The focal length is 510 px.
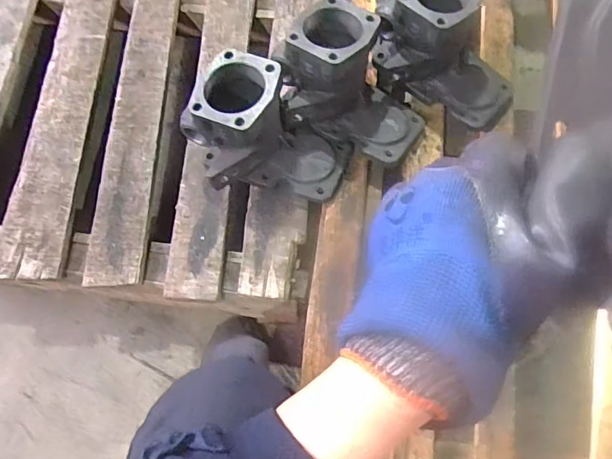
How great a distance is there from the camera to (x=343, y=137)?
680 mm

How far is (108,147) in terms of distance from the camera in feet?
2.317

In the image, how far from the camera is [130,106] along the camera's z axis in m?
0.718

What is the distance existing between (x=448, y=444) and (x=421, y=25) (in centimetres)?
49.7

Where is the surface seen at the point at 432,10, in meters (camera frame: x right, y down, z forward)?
(0.153, -0.262, 0.607)

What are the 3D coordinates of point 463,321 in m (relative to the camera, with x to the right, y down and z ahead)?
(0.063, 0.037, 0.202)

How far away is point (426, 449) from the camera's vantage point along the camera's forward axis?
554mm

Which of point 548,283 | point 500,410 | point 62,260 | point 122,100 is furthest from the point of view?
point 122,100

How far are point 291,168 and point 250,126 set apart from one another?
11.6 centimetres

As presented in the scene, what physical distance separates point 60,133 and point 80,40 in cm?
15.1

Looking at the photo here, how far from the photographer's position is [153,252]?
685 millimetres

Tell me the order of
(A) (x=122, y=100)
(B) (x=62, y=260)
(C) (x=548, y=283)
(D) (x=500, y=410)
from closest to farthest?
(C) (x=548, y=283), (D) (x=500, y=410), (B) (x=62, y=260), (A) (x=122, y=100)

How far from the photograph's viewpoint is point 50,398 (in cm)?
72.4

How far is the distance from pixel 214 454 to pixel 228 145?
0.458m

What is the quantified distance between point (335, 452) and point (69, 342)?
65.8 cm

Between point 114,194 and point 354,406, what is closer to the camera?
point 354,406

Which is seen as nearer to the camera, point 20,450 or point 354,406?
point 354,406

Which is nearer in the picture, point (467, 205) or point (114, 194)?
point (467, 205)

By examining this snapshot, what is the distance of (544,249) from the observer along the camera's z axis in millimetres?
200

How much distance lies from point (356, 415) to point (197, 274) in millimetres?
473

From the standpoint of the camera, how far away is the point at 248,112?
0.577 m

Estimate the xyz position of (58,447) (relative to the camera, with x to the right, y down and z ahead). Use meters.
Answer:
(-0.350, 0.308, 0.715)

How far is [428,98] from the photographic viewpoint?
27.67 inches
